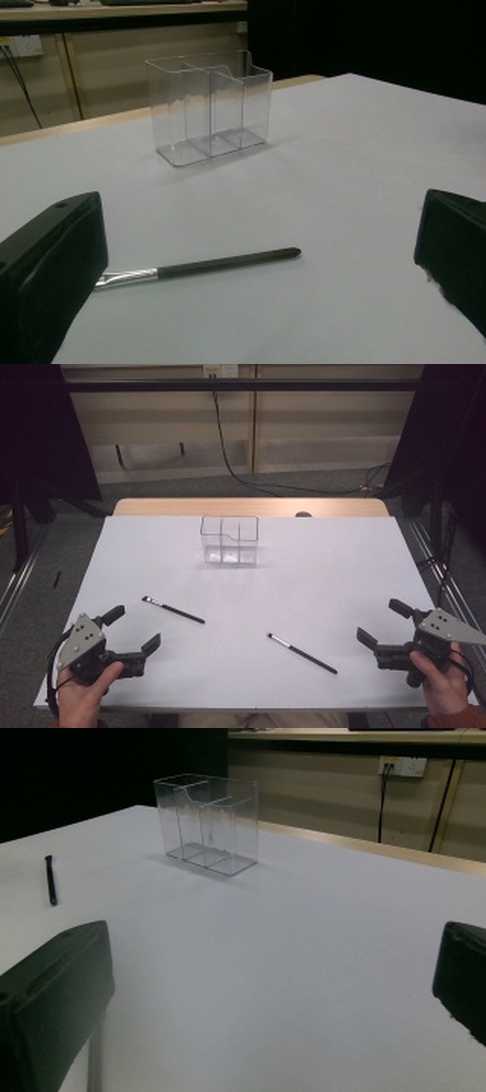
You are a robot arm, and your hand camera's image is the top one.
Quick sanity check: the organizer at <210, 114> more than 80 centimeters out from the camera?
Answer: nope
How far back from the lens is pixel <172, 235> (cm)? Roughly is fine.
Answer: 26 centimeters
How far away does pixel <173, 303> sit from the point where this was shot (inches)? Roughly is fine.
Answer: 8 inches
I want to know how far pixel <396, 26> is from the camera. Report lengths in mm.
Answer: 1109 millimeters
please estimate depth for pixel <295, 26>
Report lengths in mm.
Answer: 1474 millimeters
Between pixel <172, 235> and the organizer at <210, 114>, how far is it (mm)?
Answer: 141 millimeters
